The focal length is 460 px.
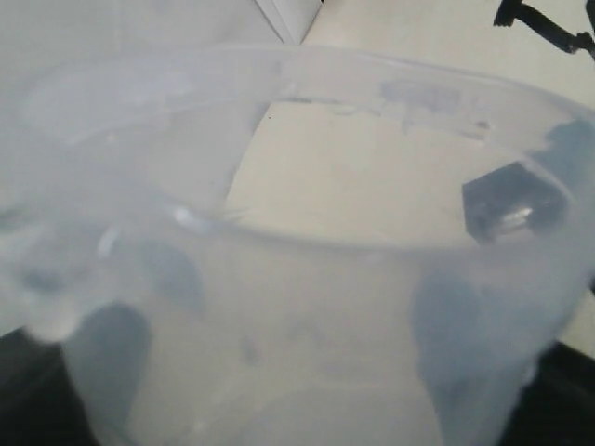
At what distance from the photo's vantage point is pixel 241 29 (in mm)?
702

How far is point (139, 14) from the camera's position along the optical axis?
0.56m

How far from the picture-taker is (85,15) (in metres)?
0.49

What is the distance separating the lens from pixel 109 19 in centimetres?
51.8

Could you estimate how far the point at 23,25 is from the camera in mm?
438

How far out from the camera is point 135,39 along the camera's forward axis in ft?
1.79

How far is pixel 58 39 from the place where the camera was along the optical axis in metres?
0.46
